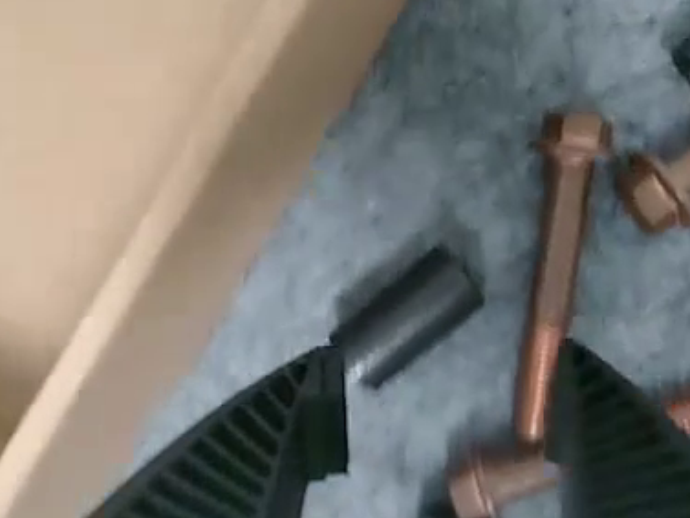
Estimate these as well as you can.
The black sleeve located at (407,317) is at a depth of 18.7cm.
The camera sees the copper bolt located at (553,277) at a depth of 18.6cm.
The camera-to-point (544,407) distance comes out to 19.1cm.
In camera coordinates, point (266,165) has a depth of 17.1cm.
